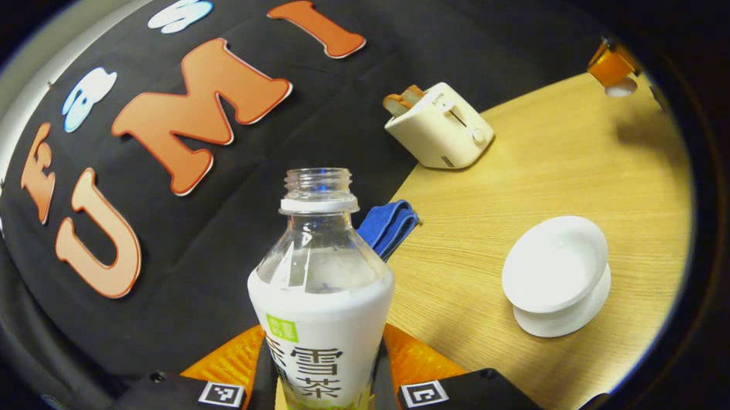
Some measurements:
1. In terms of distance from the camera, does the spot at pixel (x=439, y=160) exceed the spot at pixel (x=324, y=134)?
no
2. How far is the spot at pixel (x=139, y=237) from me, looking through this camera in meters?
0.400 m
3. Could you work out the distance between the spot at pixel (x=439, y=160) and the spot at pixel (x=507, y=341) in meters?
0.390 m
4. Going by depth from the camera, is the spot at pixel (x=125, y=205) the nearer one relative to the spot at pixel (x=507, y=341)?
no
5. Estimate the distance between the camera and the spot at pixel (x=339, y=233). In meters, please.
0.090 m
6. Give the depth of the spot at pixel (x=192, y=165) relative to the camera. In meters, please.
0.460 m
7. What's the as-the-crow-flies distance from the spot at pixel (x=192, y=165) to the spot at pixel (x=125, y=205) in meters?
0.220 m
